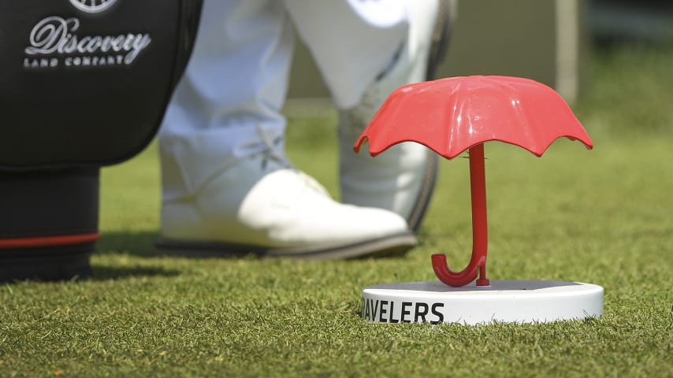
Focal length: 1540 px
The camera is separated from the red umbrella tee marker by 5 feet.
Size-wise, of the shoe sole near (304, 253) and the umbrella shaft, the bigger one is the shoe sole.
The longest side of the white golf shoe near (275, 219) is approximately 1 foot.
Straight-line distance, the shoe sole near (304, 253) to the white circular base near (481, 303): 2 feet.
